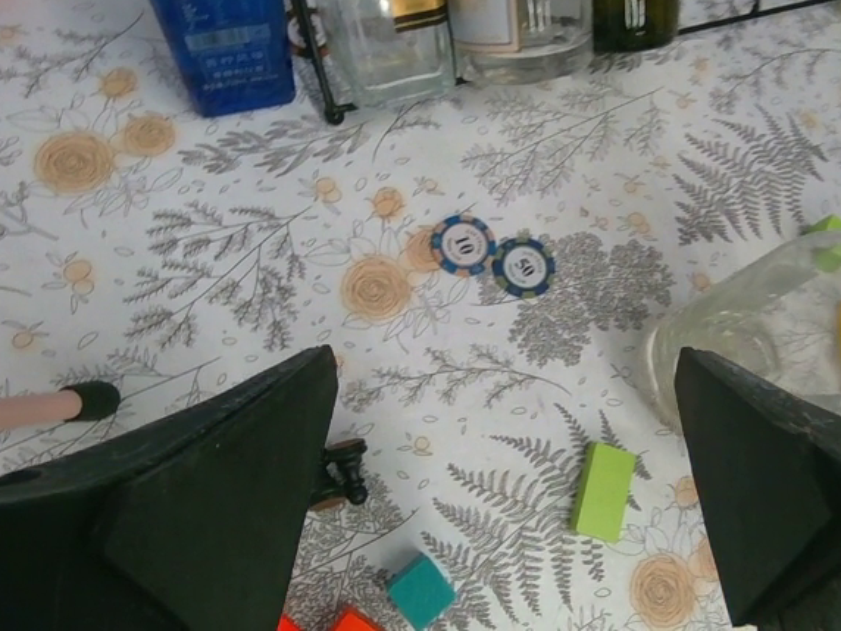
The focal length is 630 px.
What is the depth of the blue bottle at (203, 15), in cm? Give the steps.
Actual size ≈ 5.8 cm
Edges: (158, 22), (282, 5)
Size in pixels = √((282 − 158)² + (22 − 5)²) = 125 px
Depth = focal length × actual size / size in pixels = 630 × 5.8 / 125 = 29.2 cm
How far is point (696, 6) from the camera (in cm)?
50.3
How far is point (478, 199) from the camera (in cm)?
40.4
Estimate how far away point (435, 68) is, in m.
0.370
